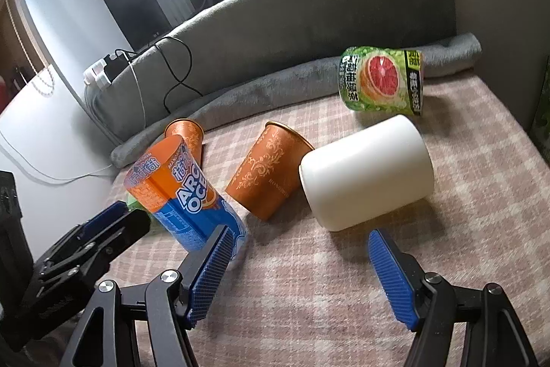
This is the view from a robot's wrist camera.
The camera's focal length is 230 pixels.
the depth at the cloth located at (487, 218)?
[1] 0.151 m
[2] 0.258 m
[1]
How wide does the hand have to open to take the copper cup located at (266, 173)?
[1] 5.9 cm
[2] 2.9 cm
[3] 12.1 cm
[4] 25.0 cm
[1]
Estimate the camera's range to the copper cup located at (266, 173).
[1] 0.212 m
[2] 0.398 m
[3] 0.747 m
[1]
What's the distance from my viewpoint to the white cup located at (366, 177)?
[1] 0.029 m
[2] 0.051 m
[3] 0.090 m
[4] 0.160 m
[4]
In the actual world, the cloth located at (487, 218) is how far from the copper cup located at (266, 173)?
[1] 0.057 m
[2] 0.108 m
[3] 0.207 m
[3]
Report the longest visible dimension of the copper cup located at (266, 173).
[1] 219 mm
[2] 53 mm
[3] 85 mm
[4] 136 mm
[3]
